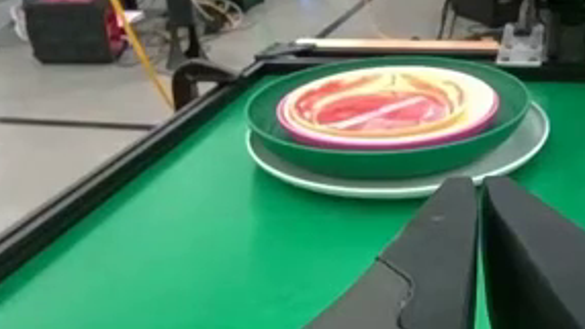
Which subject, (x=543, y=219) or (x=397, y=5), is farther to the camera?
(x=397, y=5)

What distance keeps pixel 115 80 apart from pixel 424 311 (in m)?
3.855

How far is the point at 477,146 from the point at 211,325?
23.7cm

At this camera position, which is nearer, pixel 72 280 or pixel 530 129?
pixel 72 280

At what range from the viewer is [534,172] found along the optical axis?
1.647 feet

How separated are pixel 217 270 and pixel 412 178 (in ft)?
0.514

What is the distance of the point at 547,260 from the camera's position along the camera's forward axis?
0.073 metres

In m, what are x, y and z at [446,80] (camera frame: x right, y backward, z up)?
(0.146, -0.611, 0.079)

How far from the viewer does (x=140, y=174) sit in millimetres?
587

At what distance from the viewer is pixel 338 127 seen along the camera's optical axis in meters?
0.544

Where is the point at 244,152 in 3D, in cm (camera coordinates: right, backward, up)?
(-4.0, -60.8, 1.2)

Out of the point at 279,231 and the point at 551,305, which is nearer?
the point at 551,305

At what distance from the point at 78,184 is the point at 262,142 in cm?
14.3

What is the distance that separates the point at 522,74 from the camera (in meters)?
0.704

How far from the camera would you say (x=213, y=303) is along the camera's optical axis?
408 mm

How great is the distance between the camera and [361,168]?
0.499 meters

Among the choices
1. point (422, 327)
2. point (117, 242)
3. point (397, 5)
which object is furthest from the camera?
point (397, 5)

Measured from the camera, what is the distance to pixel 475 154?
1.650 feet

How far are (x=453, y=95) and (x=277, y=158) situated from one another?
0.169 meters

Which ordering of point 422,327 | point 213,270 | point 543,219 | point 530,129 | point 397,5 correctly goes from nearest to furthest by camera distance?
point 422,327, point 543,219, point 213,270, point 530,129, point 397,5

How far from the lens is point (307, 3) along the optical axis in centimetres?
458.1

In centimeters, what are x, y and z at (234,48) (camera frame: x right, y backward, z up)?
(-31.3, -379.7, 65.7)

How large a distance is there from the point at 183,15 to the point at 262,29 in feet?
1.675
